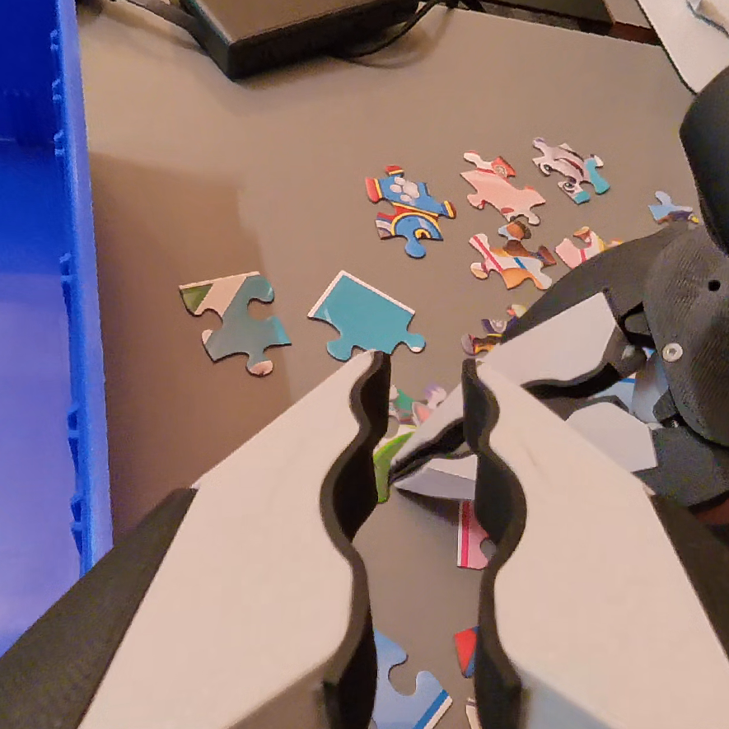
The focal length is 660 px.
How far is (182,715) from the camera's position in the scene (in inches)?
2.56

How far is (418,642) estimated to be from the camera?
8.93 inches

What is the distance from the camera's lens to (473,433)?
12.7cm

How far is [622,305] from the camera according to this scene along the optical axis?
209mm

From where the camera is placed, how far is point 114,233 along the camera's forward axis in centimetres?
29.8

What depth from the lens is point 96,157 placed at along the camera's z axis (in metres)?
0.32

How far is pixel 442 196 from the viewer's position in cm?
35.5
